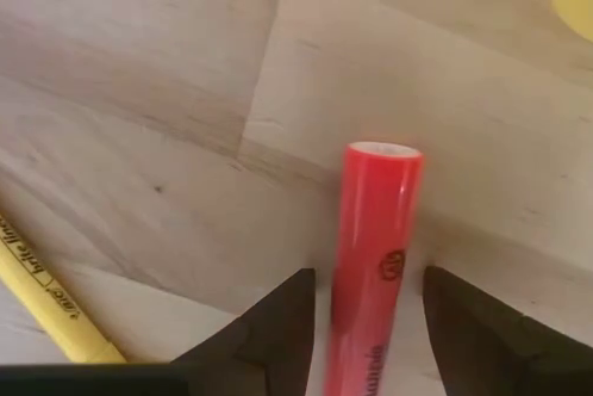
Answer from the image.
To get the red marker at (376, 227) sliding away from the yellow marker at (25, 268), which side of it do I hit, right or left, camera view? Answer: left
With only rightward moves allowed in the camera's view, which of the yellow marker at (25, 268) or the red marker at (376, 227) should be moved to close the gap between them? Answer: the yellow marker
